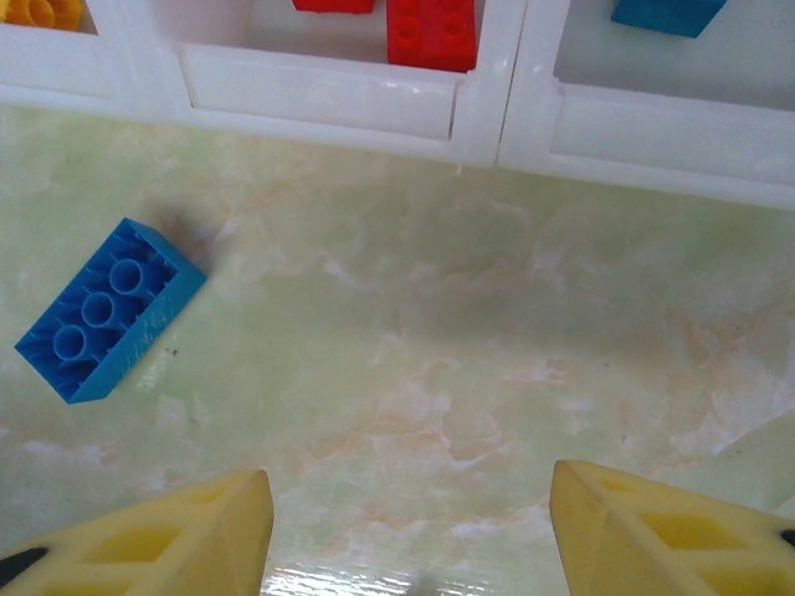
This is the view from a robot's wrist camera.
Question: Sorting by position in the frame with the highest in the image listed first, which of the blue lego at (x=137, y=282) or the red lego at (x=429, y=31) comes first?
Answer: the red lego

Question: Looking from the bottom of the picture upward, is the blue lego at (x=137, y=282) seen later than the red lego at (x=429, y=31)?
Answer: no

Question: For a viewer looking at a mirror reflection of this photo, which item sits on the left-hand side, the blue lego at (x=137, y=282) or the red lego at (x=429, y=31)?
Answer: the red lego

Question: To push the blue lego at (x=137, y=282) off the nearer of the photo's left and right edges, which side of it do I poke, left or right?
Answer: right

